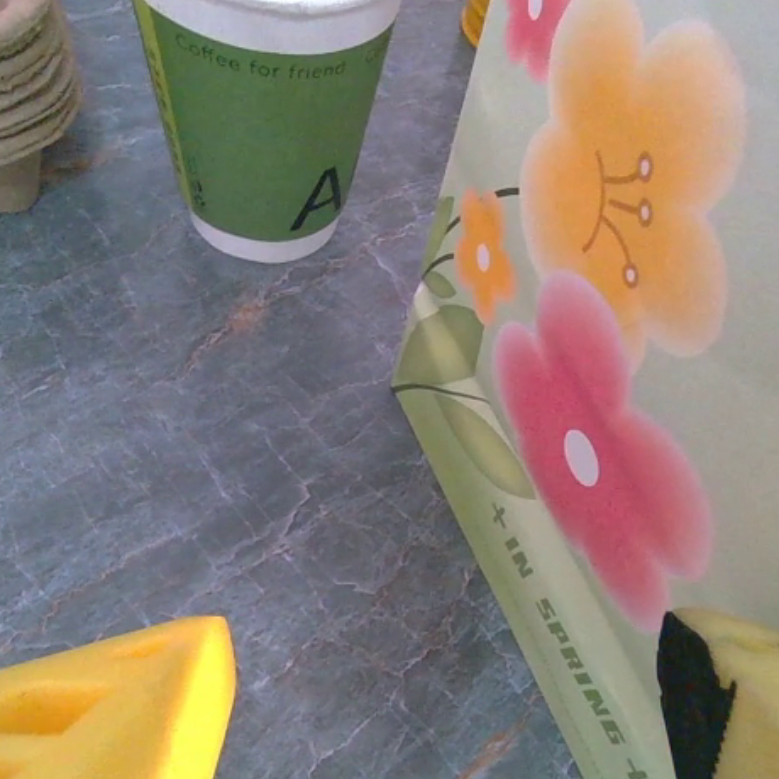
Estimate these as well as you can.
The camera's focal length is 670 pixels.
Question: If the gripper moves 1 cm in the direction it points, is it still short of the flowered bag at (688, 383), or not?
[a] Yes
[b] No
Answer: [a]

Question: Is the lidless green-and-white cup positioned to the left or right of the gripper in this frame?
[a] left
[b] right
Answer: [a]

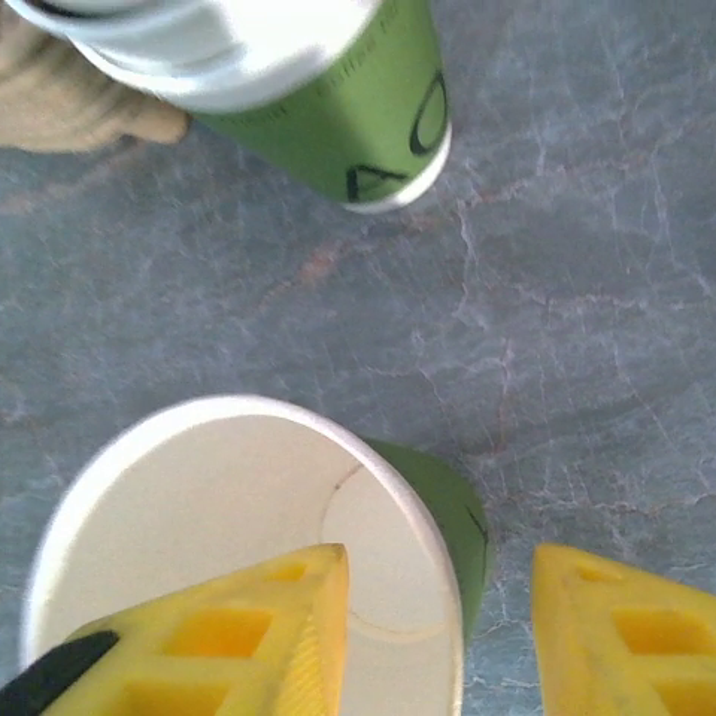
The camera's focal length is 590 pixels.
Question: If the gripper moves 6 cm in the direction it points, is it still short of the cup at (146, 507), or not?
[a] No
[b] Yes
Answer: [a]

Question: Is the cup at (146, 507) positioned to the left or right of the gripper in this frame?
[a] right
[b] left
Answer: [b]

